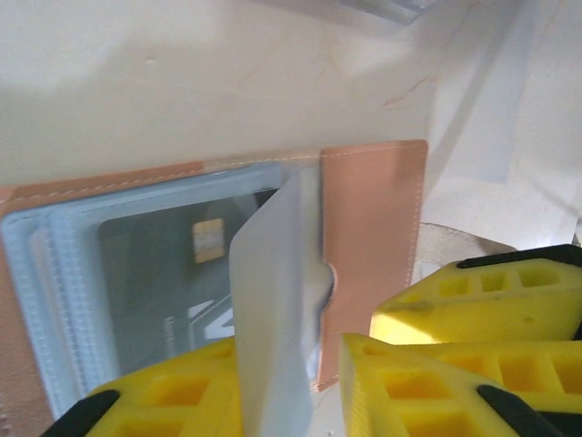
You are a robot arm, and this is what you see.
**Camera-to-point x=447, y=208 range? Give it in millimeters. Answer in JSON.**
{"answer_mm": 213}

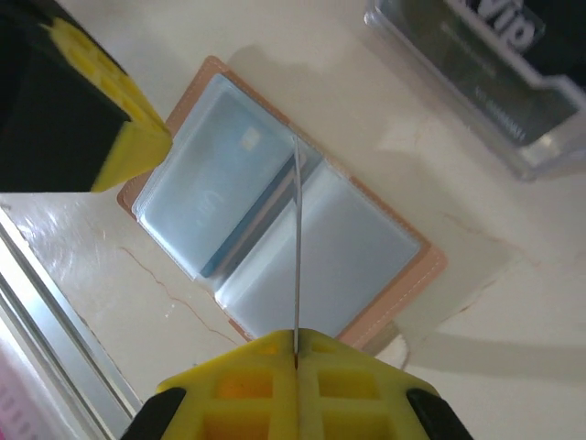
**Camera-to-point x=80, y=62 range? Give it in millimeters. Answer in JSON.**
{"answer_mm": 130}

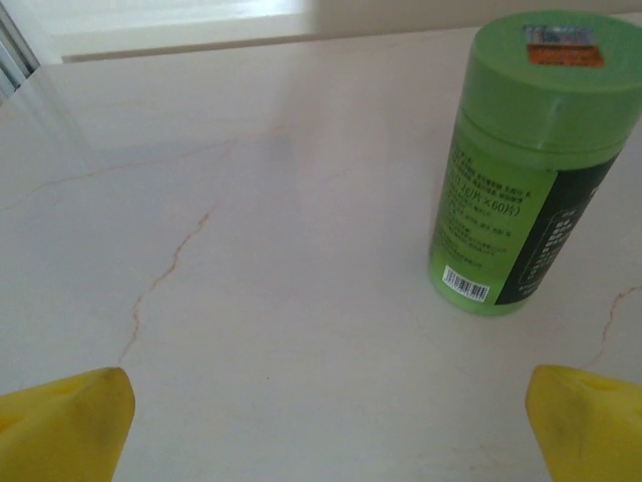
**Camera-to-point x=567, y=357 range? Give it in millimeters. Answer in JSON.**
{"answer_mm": 158}

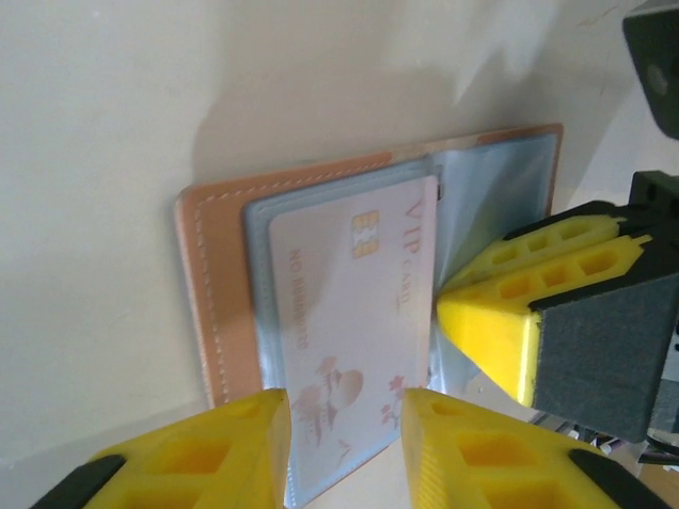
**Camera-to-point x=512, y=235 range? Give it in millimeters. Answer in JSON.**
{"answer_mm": 159}

